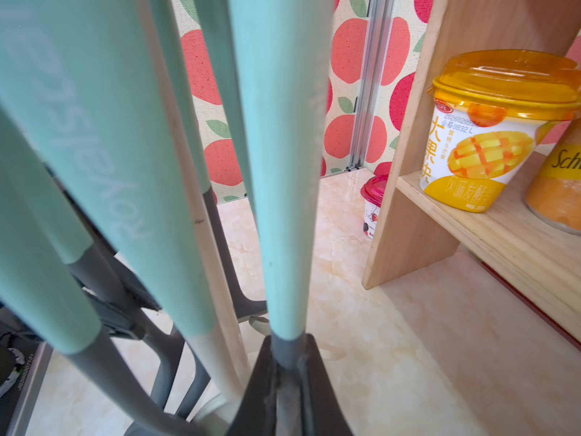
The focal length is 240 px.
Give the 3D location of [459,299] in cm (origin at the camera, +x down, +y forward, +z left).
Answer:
(12.5, 41.3, -27.8)

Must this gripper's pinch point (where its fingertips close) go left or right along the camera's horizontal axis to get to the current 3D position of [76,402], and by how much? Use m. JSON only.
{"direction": "left", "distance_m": 0.276}

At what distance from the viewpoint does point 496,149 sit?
0.637 ft

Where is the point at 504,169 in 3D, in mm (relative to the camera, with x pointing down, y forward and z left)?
(-37, 202, -176)

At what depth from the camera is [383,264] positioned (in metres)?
0.391

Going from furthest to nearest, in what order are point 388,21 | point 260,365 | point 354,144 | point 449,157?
point 354,144
point 388,21
point 449,157
point 260,365

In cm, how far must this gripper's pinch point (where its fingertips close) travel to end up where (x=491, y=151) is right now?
21.4

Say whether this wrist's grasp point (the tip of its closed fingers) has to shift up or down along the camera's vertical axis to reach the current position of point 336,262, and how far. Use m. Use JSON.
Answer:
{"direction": "down", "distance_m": 0.031}

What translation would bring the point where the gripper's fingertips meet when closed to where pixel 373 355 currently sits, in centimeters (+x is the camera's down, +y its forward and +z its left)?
(13.2, 25.5, -11.8)

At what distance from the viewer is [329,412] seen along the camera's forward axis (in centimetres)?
6.4

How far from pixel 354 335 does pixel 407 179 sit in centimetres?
22.7

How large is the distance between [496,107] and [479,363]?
32.7cm

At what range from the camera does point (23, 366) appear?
0.338 metres

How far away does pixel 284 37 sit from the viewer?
3.5cm

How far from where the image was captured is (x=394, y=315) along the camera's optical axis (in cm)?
39.3

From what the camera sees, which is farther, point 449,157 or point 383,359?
point 383,359

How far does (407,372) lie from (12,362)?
0.534 meters

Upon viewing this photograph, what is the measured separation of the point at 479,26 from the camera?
0.693 feet

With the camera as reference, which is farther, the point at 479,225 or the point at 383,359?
the point at 383,359

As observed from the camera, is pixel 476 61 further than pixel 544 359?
No

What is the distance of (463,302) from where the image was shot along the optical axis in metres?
0.409

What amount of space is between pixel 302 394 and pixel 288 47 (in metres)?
0.081

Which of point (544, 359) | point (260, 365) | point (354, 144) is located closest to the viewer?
point (260, 365)

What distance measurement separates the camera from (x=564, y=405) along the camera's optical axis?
0.310 meters

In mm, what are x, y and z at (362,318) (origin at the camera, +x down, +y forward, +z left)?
(146, 390, -113)

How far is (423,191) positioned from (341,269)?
232 millimetres

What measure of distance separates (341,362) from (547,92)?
33.6cm
